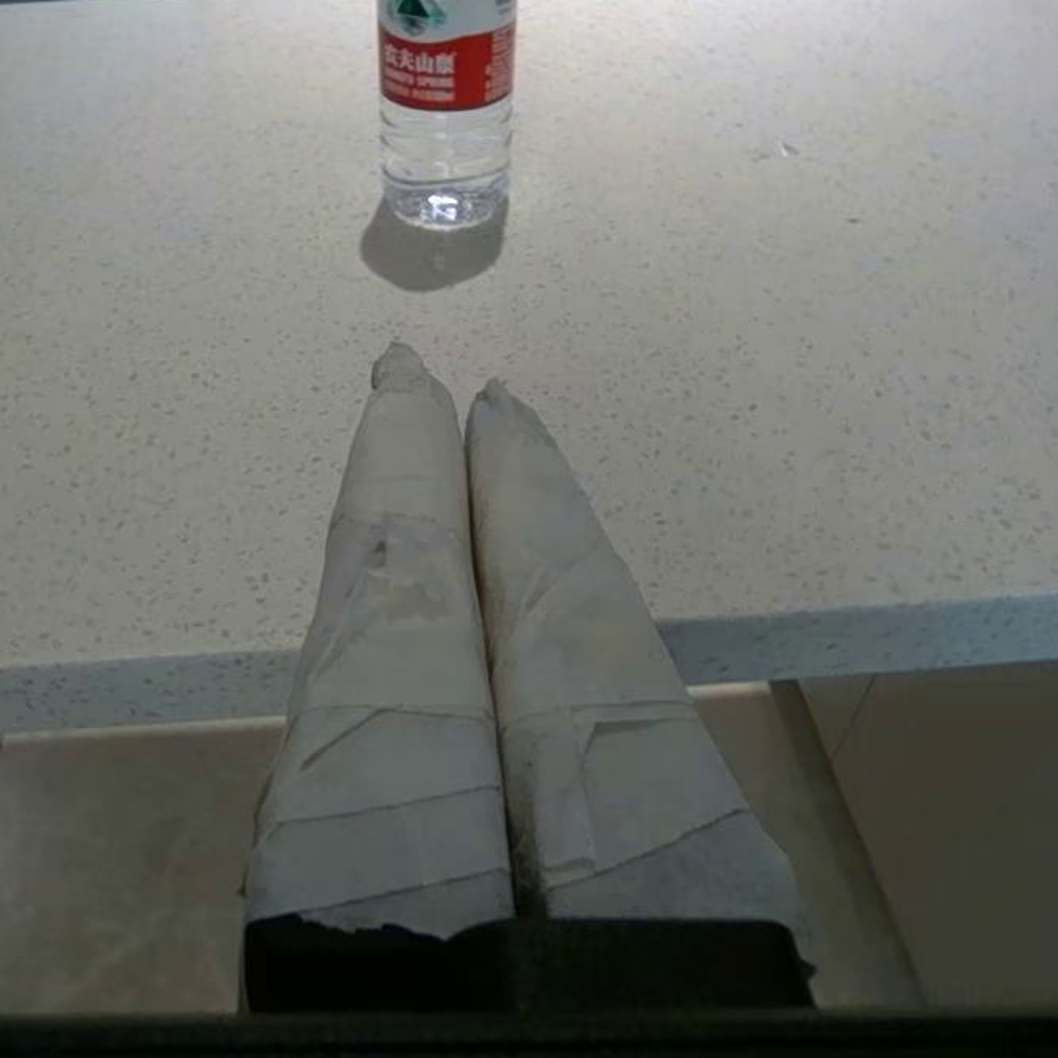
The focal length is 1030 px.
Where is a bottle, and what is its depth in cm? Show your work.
Location: (463, 108)
Edge pixels: (381, 72), (511, 72)
Span in pixels = 511 − 381 = 130 px
True span ≈ 5.7 cm
Depth = focal length × true span ÷ span in pixels = 1030 × 5.7 ÷ 130 = 45.2 cm
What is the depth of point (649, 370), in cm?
41.4
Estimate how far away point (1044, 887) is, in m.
0.764
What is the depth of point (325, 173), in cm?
53.9
